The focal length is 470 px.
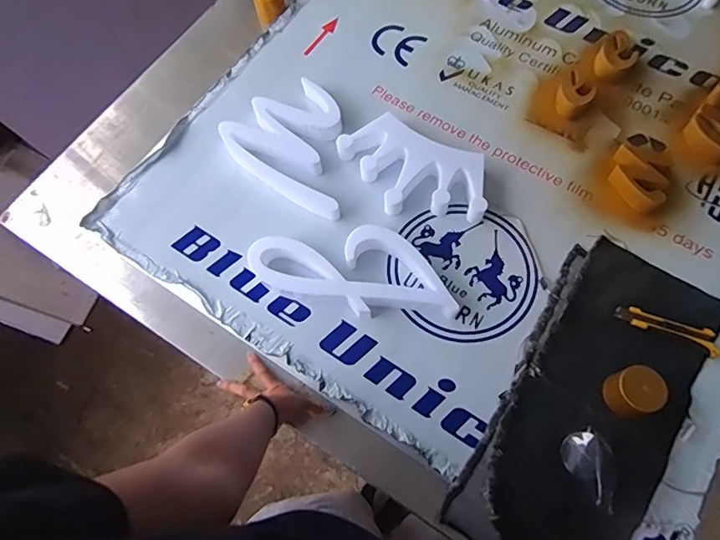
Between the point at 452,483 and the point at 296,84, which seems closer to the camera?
the point at 452,483

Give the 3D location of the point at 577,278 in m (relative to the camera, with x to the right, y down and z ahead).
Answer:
(0.353, 0.014, 0.753)

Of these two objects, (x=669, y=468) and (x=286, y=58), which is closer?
(x=669, y=468)

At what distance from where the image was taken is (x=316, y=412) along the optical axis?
2.369 ft

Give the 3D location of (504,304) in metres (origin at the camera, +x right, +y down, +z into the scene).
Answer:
(0.235, 0.056, 0.757)

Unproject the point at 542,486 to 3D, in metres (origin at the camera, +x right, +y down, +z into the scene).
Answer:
(0.258, 0.305, 0.657)

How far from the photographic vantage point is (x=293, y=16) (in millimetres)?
1017

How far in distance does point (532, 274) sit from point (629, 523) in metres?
0.37

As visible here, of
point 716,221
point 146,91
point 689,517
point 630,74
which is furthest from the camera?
point 146,91

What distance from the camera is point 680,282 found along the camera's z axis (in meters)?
0.74

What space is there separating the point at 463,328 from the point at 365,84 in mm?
528

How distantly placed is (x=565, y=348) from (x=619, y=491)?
20.2 centimetres

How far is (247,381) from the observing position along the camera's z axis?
0.76 metres

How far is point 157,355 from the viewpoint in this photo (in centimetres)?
160.6

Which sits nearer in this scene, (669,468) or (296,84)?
(669,468)

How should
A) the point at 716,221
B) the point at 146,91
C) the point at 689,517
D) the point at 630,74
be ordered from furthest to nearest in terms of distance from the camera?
the point at 146,91 > the point at 630,74 > the point at 716,221 > the point at 689,517

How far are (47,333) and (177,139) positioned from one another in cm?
113.3

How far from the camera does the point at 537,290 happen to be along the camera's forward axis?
75.6 centimetres

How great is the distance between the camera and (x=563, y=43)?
0.95 meters

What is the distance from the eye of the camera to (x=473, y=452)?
26.31 inches

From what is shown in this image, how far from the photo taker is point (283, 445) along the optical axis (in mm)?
1435

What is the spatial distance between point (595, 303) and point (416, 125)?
1.501 feet

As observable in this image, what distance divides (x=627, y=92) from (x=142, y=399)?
160.8 centimetres
